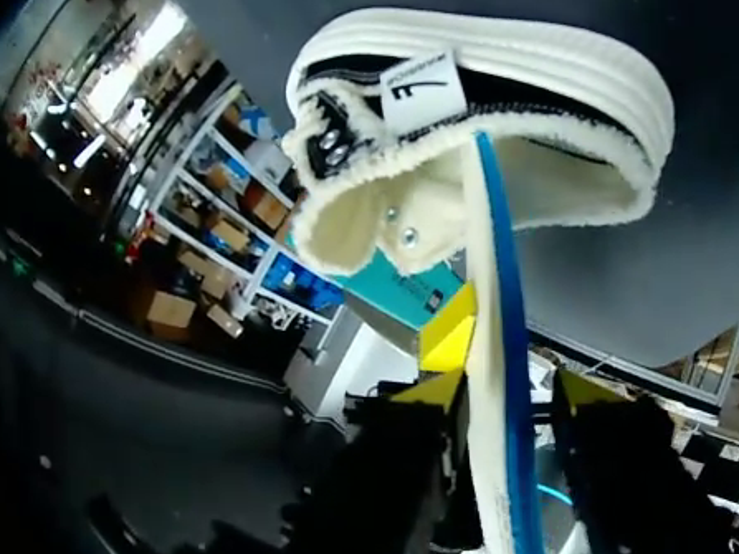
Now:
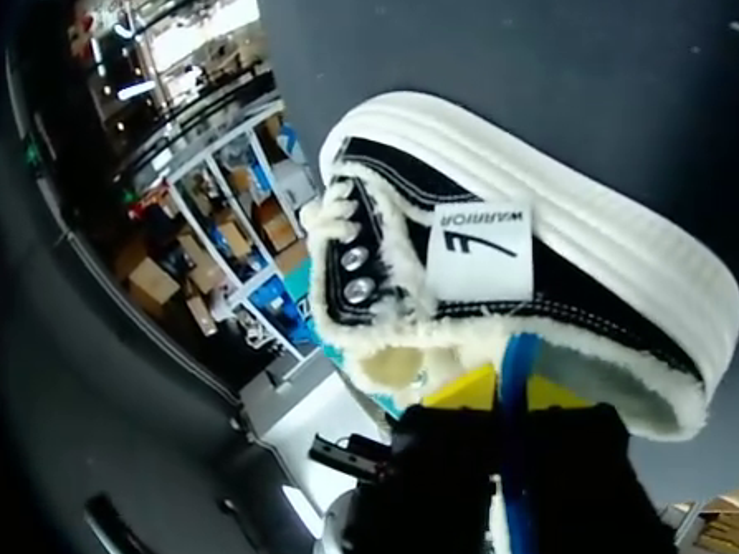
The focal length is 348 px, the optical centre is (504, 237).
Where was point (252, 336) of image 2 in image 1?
[277, 320]
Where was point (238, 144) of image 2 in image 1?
[205, 147]
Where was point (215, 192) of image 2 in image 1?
[198, 200]
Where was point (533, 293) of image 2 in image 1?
[466, 105]
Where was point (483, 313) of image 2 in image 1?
[432, 130]
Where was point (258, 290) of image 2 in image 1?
[268, 273]
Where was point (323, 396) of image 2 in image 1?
[358, 351]
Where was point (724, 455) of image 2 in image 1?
[719, 266]
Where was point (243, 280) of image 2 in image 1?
[251, 270]
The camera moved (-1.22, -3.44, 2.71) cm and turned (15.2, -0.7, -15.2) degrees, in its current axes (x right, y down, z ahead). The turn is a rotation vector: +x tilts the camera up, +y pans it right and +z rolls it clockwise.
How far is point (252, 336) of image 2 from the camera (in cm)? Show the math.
Match in image 1: (277, 320)
Lens distortion: too large to triangulate
Estimated depth: about 304.6 cm
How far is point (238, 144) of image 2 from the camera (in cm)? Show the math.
Match in image 1: (205, 147)
Lens distortion: too large to triangulate
Estimated depth: about 186.8 cm
